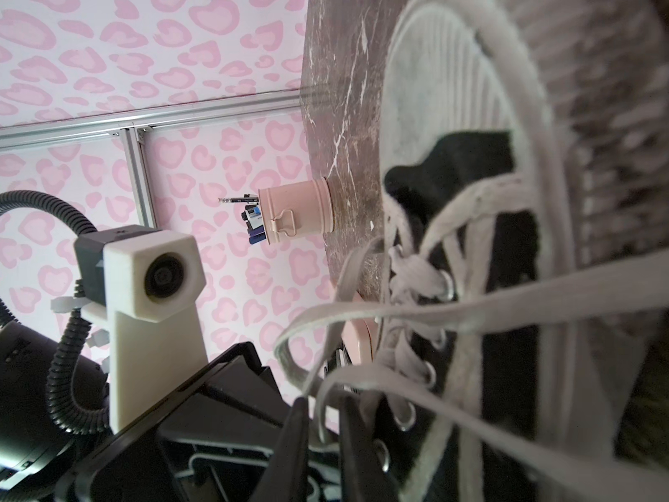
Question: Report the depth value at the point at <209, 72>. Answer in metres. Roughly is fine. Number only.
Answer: 0.54

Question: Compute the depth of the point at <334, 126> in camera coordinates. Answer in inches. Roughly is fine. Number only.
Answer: 14

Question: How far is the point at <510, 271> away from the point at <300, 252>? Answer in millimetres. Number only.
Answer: 667

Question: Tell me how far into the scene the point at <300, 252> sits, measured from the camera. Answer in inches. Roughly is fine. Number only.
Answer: 28

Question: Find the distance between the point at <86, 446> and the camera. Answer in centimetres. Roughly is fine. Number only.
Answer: 16

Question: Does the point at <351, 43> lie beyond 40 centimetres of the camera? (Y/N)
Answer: N

